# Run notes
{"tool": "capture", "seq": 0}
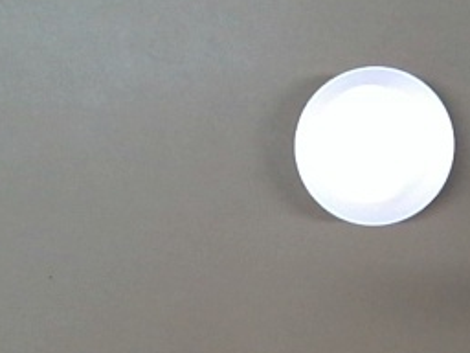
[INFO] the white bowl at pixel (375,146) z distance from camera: 567 mm
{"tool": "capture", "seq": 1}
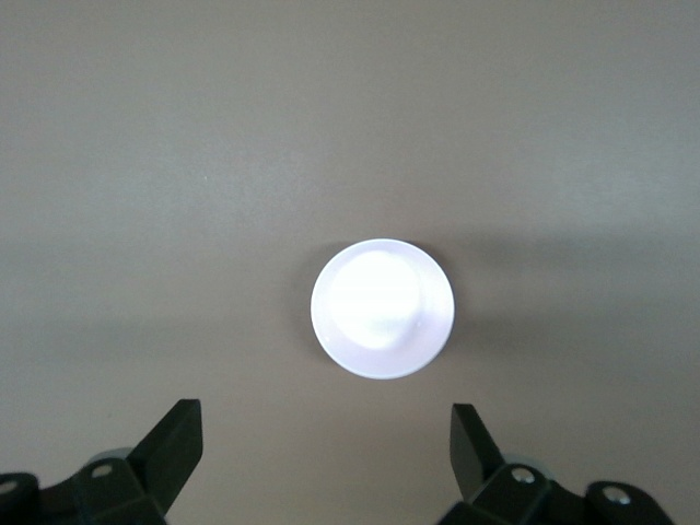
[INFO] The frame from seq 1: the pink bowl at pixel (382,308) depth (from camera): 391 mm
